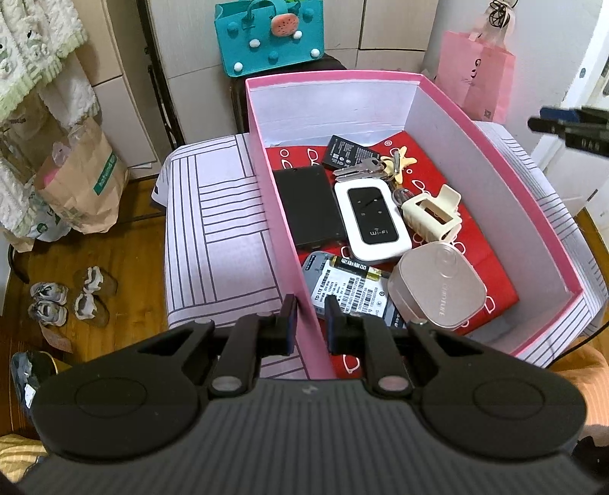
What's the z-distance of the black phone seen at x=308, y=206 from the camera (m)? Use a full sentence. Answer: Relative to the camera, the black phone seen at x=308, y=206 sits at a depth of 0.271 meters.
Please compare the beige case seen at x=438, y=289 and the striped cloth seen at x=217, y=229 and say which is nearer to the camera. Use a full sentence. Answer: Out of the beige case seen at x=438, y=289 and the striped cloth seen at x=217, y=229, closest to the camera is the beige case.
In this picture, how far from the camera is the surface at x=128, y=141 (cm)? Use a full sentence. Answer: The estimated depth of the surface at x=128, y=141 from the camera is 98.4 centimeters.
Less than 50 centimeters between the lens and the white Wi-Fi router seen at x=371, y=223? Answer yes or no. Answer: yes
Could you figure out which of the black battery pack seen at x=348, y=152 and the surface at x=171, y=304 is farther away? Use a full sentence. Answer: Of the black battery pack seen at x=348, y=152 and the surface at x=171, y=304, the one sitting further away is the black battery pack seen at x=348, y=152.
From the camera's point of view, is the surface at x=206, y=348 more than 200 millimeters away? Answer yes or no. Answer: no
